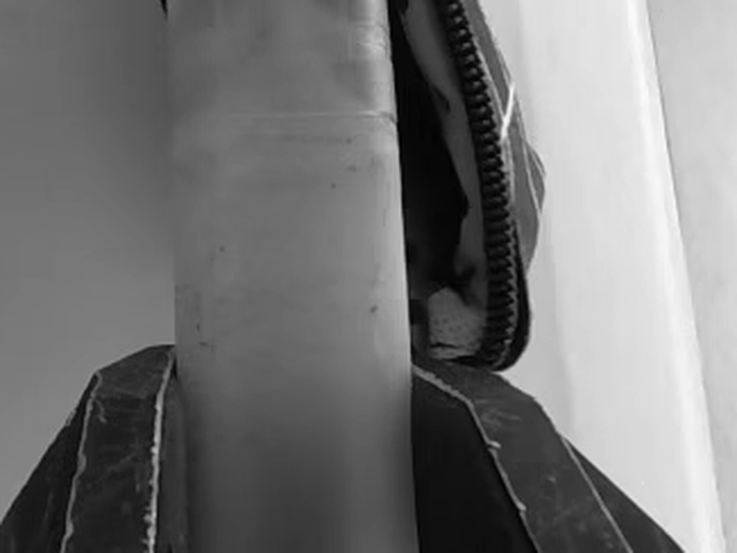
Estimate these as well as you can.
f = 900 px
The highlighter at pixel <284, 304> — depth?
~8.6 centimeters
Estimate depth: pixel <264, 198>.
~8.7 centimeters
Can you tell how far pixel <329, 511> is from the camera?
~8.4 centimeters
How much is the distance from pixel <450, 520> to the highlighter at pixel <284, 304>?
~2.5 centimeters
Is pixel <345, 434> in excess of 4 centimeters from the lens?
yes
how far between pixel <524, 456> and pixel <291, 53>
~4.5 centimeters
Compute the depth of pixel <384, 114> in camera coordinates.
~9.3 centimeters
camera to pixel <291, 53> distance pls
~9.0 centimeters
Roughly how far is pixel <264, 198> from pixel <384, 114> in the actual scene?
~1.5 centimeters
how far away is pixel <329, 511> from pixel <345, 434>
~0.7 centimeters
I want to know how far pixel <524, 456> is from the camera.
~7.5 centimeters
